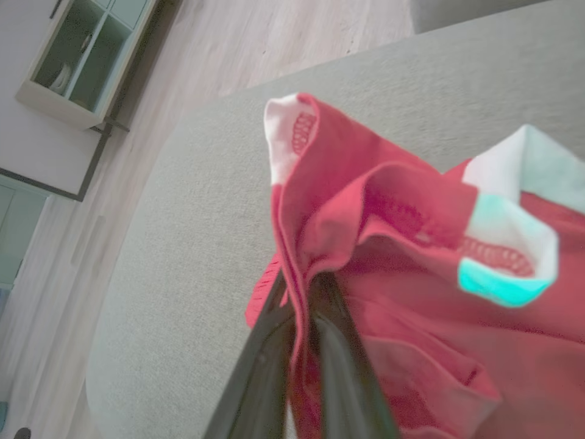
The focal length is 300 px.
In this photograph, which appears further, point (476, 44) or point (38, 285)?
point (38, 285)

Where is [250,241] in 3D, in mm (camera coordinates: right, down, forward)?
(-36, 19, 258)

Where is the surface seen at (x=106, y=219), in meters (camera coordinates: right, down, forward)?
(-0.986, 0.000, 1.617)

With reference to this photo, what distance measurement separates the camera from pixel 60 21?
64.22 inches

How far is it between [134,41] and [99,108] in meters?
0.444

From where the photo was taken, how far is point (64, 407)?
4.267 feet

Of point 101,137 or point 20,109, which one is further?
point 101,137

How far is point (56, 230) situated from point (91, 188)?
0.551 meters

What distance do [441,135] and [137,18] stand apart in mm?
2204

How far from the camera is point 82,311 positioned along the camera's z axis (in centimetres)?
147.4

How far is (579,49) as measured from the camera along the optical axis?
0.512 ft

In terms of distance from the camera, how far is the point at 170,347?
287 millimetres

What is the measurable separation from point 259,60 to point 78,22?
1.298m

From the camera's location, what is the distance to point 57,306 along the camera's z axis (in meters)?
1.736

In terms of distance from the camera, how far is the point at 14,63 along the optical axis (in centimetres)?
166.4

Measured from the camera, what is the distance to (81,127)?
6.146ft

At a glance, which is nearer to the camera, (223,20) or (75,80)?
(223,20)

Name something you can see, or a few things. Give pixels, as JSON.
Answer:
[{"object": "garment", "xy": [398, 256]}]
